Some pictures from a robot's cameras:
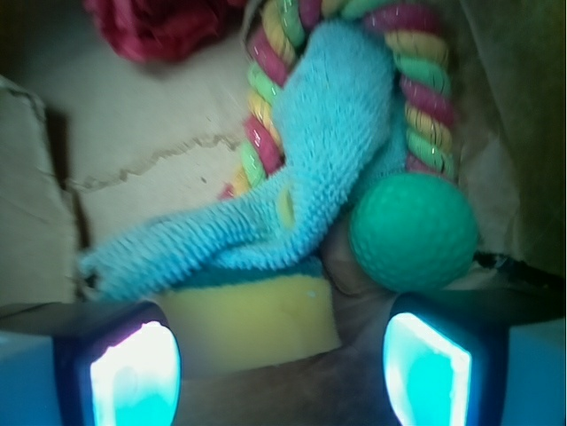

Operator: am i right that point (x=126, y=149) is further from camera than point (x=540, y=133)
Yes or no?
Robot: yes
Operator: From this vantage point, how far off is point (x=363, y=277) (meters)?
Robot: 0.115
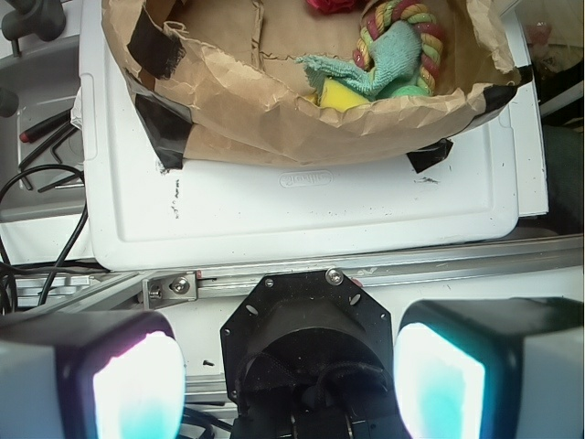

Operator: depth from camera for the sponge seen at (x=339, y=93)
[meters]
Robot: 0.227
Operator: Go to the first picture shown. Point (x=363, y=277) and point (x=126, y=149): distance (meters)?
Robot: 0.118
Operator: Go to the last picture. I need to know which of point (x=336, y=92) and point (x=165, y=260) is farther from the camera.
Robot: point (x=165, y=260)
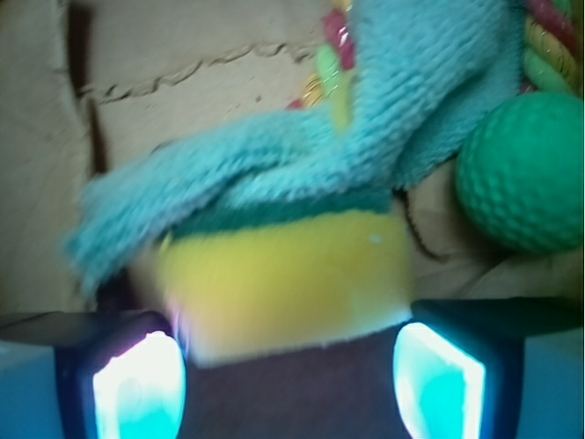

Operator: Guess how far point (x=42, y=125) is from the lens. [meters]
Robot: 0.105
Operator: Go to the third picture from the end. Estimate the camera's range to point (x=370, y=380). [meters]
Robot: 0.112
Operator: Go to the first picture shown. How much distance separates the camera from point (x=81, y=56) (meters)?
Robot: 0.135
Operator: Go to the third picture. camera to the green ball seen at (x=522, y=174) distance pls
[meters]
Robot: 0.061
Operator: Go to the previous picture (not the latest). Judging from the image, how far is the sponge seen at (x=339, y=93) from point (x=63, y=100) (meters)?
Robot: 0.359
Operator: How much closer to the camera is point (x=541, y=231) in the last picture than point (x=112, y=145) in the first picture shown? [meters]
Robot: 0.070
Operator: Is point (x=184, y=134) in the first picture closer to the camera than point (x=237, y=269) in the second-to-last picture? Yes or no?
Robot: yes
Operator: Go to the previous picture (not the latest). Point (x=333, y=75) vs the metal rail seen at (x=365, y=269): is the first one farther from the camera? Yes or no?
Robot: no
